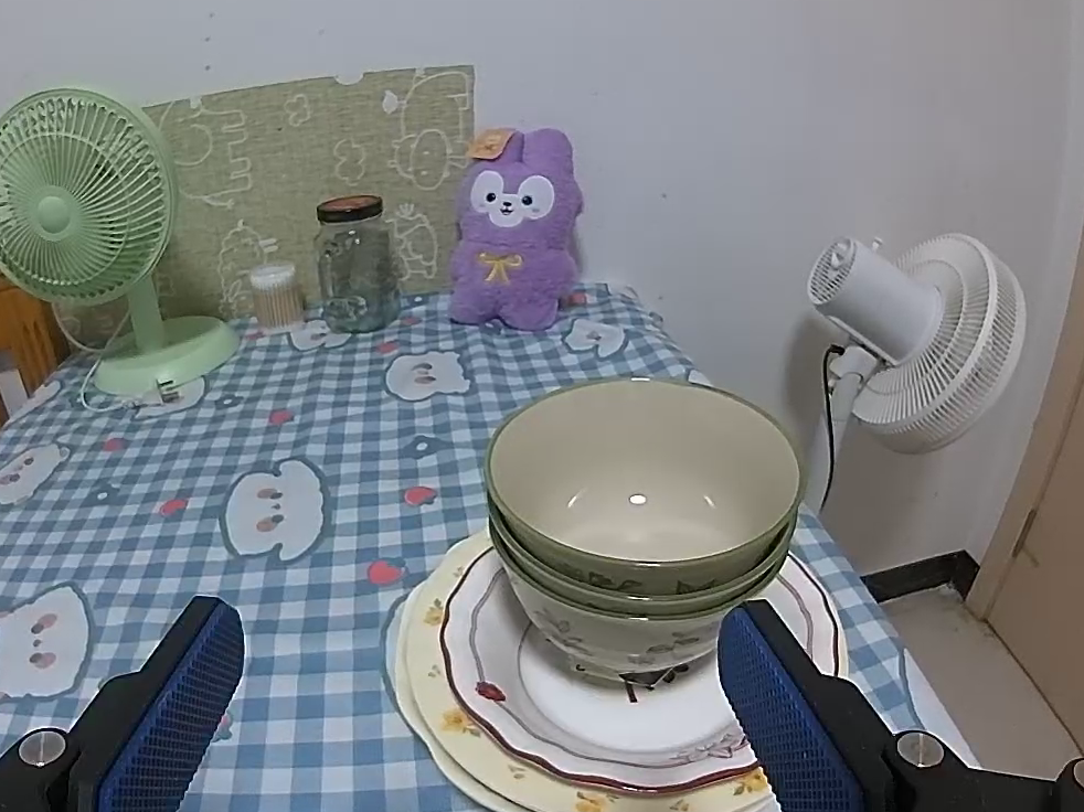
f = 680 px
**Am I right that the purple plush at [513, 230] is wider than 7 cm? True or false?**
true

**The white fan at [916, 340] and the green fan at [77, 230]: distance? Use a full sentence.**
The straight-line distance between the white fan at [916, 340] and the green fan at [77, 230] is 89.0 cm.

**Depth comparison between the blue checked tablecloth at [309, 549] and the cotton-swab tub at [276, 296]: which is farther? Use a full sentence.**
Between the blue checked tablecloth at [309, 549] and the cotton-swab tub at [276, 296], the greater distance from the camera belongs to the cotton-swab tub.

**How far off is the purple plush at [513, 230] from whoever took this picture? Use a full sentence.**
The purple plush at [513, 230] appears at a camera distance of 67.9 cm.

